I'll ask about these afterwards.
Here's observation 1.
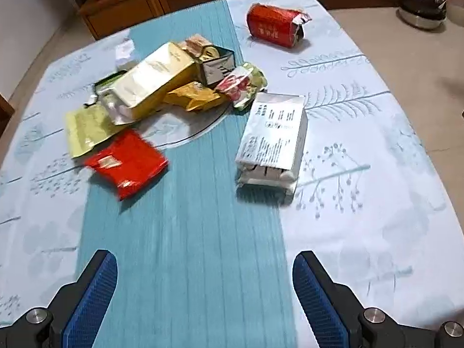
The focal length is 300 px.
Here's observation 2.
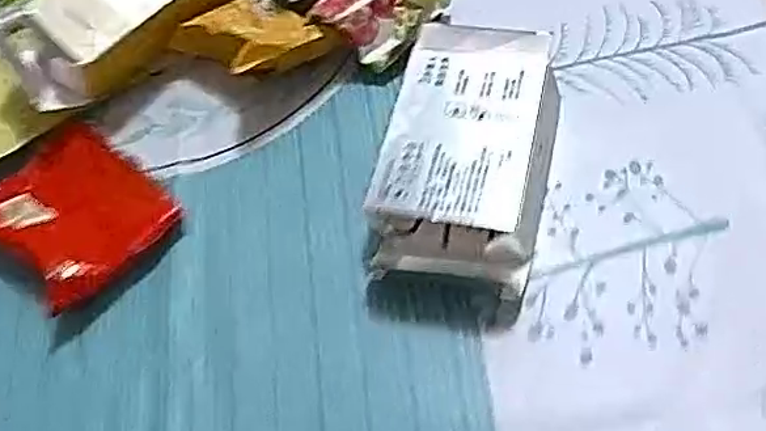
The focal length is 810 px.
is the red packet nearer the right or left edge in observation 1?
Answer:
left
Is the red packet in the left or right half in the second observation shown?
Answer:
left
